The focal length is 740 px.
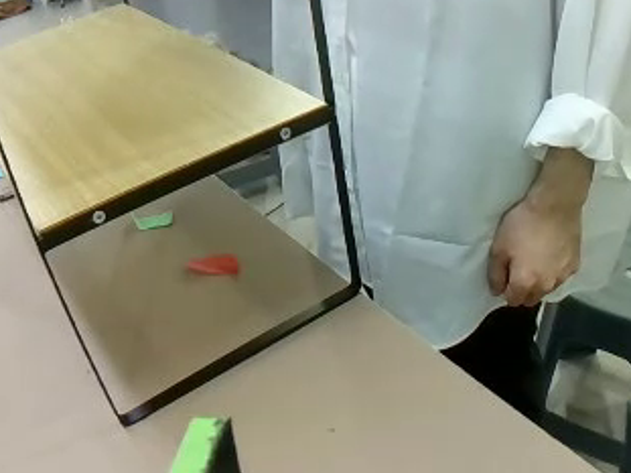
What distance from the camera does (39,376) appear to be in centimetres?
53.8

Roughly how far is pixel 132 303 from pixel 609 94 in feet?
1.365

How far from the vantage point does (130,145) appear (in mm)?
464

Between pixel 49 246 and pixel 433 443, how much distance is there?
259 millimetres

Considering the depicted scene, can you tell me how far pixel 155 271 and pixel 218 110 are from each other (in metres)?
0.196

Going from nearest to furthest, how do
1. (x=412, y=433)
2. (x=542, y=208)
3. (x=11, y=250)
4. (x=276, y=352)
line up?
(x=412, y=433) → (x=276, y=352) → (x=542, y=208) → (x=11, y=250)

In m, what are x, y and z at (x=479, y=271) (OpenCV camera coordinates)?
(0.151, 0.032, 0.661)

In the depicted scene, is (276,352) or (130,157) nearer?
(130,157)

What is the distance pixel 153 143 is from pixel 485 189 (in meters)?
0.297

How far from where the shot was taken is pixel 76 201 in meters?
0.414

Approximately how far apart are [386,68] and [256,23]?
3.268 m

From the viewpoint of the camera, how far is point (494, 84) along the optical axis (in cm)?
57.5

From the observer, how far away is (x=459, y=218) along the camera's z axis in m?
0.634

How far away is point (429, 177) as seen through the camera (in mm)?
628

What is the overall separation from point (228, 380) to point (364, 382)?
0.097 meters

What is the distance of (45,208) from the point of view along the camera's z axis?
41.4 cm

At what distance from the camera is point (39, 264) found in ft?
2.166

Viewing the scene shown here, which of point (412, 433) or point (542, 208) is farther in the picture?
point (542, 208)

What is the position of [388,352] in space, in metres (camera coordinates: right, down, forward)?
(0.051, 0.082, 0.513)

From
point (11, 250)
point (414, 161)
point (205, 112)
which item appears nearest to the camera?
point (205, 112)

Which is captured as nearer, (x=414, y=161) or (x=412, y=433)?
(x=412, y=433)

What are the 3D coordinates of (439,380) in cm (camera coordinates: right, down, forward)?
(8.3, 9.8, 48.5)

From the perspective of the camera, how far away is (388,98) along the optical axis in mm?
623
